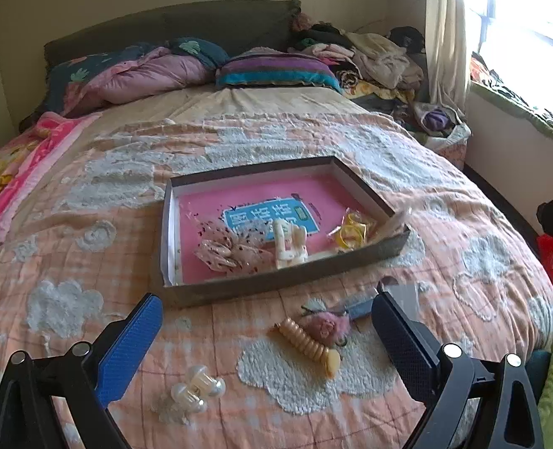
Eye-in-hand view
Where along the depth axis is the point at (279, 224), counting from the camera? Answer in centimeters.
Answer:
Close to 32.5 cm.
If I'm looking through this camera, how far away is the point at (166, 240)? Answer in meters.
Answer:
Estimated at 0.299 m.
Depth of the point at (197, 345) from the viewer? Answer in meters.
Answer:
Close to 0.228 m.
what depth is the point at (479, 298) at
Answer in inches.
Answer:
Somewhere near 10.6 in.
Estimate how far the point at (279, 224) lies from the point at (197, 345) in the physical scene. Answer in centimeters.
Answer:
Around 17.5 cm.
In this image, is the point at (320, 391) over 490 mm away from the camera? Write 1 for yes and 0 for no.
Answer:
0
